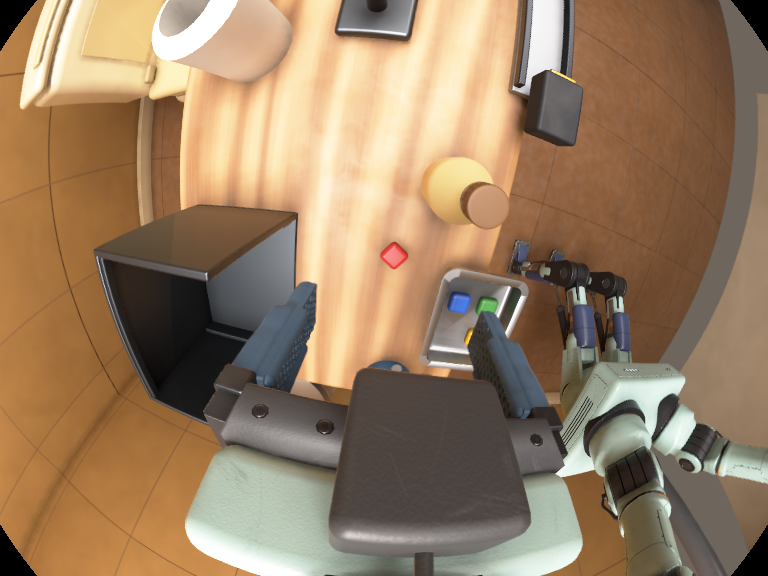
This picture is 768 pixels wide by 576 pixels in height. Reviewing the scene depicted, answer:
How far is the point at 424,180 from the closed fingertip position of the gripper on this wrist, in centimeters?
13.2

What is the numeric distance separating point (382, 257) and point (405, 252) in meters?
0.024

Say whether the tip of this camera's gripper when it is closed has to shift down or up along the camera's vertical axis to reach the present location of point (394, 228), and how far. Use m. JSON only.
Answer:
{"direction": "up", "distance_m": 0.079}

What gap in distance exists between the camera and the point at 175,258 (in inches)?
5.43

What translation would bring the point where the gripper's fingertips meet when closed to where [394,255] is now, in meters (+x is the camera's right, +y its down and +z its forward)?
(0.003, -0.050, 0.119)

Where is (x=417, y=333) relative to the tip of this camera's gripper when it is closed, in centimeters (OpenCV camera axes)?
(3.4, 4.0, 17.8)

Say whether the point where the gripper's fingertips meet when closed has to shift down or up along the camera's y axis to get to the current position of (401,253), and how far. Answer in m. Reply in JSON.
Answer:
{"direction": "up", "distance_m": 0.052}

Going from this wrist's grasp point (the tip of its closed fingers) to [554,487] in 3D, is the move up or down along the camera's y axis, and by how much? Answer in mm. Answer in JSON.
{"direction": "down", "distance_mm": 35}

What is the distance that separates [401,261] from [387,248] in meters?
0.020

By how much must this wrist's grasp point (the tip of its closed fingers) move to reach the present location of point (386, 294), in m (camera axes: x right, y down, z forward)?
(-0.005, -0.010, 0.155)

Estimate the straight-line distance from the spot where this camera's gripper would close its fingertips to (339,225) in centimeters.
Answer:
15.6

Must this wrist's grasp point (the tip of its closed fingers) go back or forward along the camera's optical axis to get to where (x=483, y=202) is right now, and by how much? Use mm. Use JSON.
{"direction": "back", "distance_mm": 21}

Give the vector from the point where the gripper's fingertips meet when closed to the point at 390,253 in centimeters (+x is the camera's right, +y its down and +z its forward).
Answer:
(-0.1, -5.2, 11.9)

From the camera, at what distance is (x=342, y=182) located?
0.257 metres

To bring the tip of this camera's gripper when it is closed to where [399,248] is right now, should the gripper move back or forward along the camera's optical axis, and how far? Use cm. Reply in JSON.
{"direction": "forward", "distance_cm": 11.7}

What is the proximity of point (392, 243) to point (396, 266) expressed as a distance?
25 mm

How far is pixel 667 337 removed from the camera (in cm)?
124.9

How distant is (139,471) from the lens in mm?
621

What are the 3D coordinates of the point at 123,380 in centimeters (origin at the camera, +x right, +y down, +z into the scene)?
(-142.0, 50.4, 93.2)

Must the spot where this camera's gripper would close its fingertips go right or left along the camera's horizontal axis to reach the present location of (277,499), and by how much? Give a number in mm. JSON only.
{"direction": "left", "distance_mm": 29}
